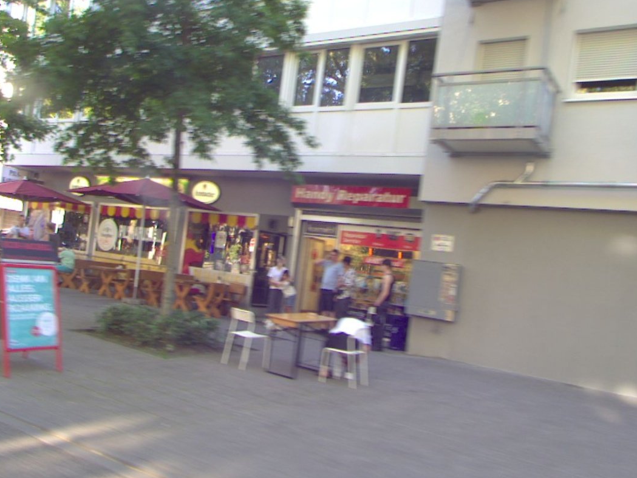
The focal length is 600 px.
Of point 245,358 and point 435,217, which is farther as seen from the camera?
point 435,217

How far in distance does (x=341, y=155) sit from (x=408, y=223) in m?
2.02

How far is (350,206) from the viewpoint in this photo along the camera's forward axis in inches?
535

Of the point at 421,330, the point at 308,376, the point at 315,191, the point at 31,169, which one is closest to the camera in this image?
the point at 308,376

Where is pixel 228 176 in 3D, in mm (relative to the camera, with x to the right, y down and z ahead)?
(-2380, -1572, 15781)

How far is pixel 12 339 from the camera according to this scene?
6.13 meters

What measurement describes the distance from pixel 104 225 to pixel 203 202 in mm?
4263

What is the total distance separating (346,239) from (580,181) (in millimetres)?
5296

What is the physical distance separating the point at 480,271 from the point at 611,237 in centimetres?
223

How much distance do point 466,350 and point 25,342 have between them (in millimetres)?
7751

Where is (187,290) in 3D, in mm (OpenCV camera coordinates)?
(-3175, 1204, 14353)

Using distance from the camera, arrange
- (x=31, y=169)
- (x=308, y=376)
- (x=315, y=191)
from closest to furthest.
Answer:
1. (x=308, y=376)
2. (x=315, y=191)
3. (x=31, y=169)

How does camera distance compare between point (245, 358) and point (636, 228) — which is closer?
point (245, 358)

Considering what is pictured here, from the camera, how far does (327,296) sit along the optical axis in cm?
1350

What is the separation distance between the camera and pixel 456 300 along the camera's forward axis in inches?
441

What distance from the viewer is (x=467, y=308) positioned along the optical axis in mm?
11291

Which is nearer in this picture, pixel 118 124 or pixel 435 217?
pixel 118 124

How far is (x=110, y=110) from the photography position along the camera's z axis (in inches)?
387

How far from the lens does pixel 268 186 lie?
15.2m

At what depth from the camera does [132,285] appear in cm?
1585

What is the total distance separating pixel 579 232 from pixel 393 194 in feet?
12.7

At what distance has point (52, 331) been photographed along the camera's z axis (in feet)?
21.4

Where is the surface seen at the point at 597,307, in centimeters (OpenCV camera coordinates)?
(463, 110, 1016)
